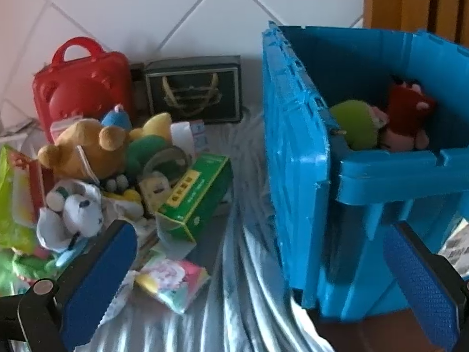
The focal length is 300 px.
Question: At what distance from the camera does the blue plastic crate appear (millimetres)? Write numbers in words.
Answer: Six hundred eighty-one millimetres

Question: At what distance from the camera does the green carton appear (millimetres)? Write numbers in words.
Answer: Four hundred one millimetres

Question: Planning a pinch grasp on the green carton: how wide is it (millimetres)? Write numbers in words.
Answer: Seventy-one millimetres

